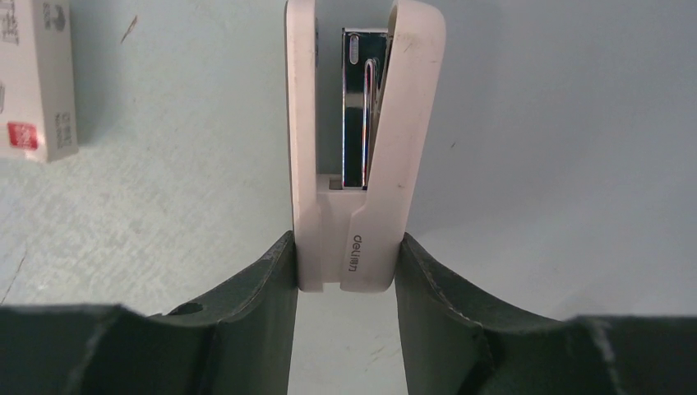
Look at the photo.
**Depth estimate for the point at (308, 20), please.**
It's about 9.9 cm away.

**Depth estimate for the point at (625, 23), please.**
It's about 12.9 cm away.

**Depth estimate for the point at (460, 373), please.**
It's about 6.8 cm away.

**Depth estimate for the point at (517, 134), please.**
It's about 14.3 cm away.

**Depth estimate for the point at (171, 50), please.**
It's about 12.7 cm away.

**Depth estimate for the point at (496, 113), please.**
It's about 13.9 cm away.

